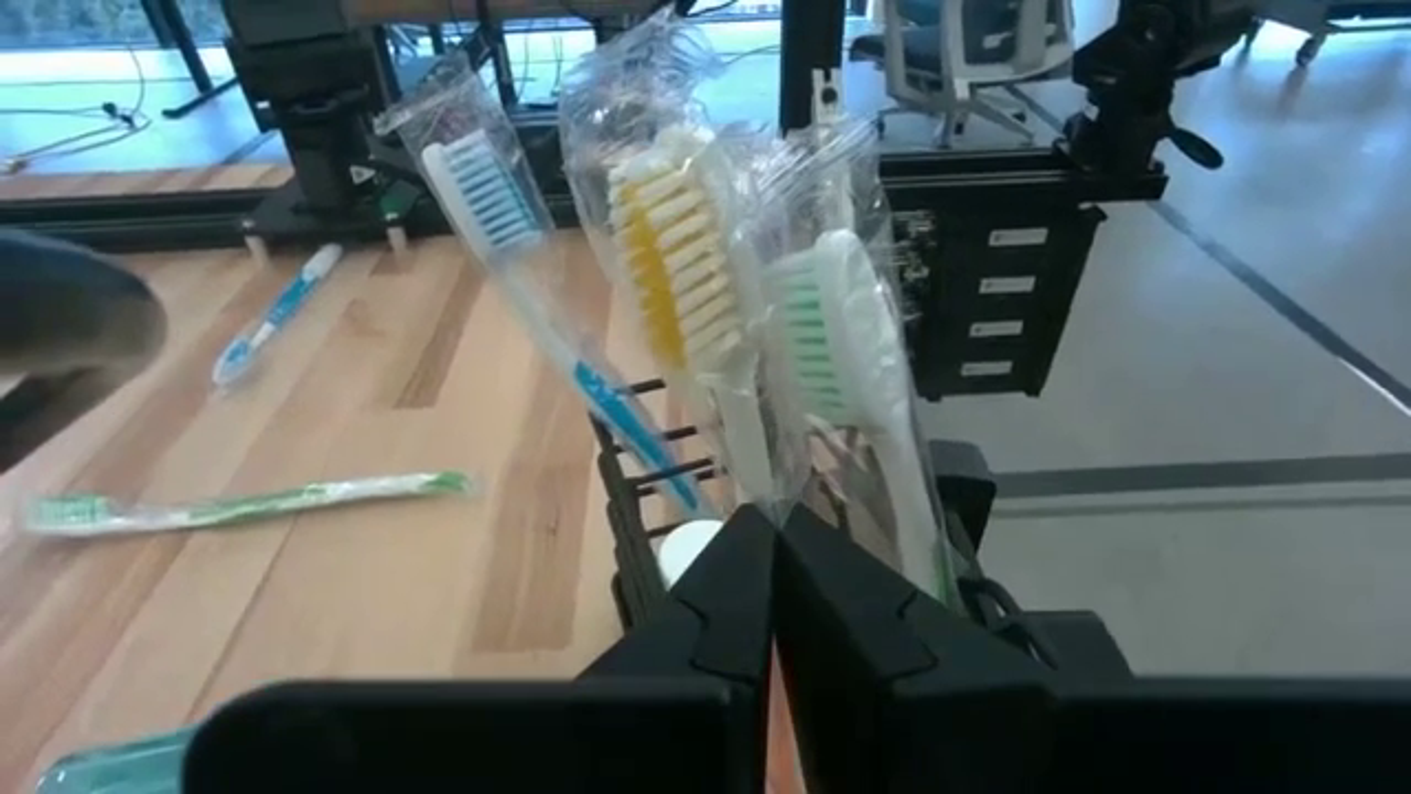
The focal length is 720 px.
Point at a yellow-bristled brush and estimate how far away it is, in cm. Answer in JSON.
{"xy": [697, 287], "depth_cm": 10.9}
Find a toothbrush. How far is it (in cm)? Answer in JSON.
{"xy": [237, 360], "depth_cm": 40.7}
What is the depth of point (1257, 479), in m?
1.49
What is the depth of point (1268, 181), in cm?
266.4
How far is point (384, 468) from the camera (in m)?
0.35
